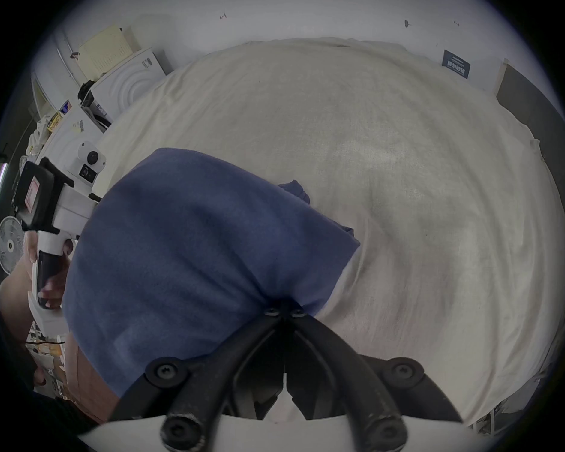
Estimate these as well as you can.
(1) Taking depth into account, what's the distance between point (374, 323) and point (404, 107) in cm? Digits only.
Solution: 23.0
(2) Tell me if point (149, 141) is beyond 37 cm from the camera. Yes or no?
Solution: No
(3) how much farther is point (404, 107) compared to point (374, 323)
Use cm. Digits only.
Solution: 5.3
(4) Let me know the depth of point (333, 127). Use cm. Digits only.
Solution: 14.0
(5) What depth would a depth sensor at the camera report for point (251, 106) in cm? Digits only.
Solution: 17.6
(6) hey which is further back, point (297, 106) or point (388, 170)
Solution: point (297, 106)
